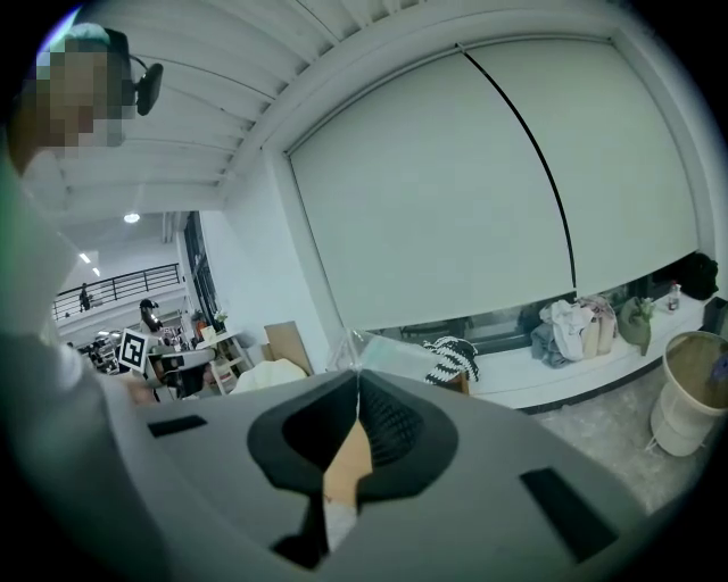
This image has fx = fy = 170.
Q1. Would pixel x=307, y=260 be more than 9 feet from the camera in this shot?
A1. no

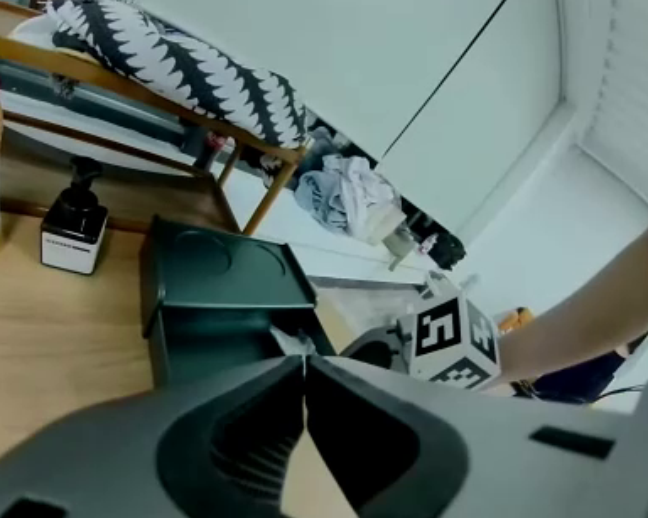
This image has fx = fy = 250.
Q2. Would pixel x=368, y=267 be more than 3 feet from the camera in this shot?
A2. yes

